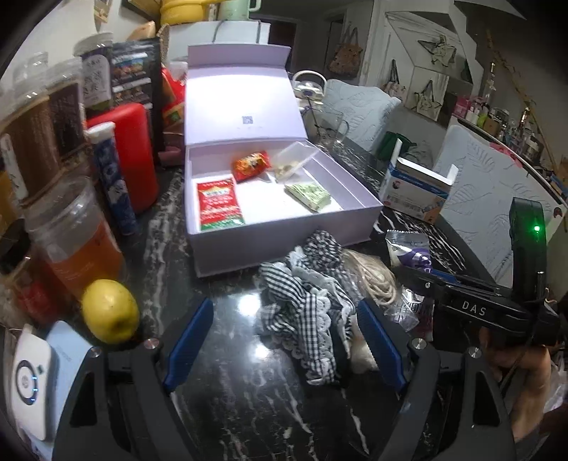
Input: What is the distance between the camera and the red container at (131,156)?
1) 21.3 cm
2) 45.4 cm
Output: 1) 21.3 cm
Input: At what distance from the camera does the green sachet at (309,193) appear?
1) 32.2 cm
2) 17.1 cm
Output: 1) 32.2 cm
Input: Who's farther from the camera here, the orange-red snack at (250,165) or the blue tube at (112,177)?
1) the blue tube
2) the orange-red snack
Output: 2) the orange-red snack
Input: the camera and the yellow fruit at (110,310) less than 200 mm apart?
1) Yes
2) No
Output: 1) Yes
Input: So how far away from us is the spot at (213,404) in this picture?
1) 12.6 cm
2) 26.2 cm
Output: 1) 12.6 cm
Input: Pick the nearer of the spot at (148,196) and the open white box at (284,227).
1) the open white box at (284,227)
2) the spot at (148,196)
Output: 1) the open white box at (284,227)
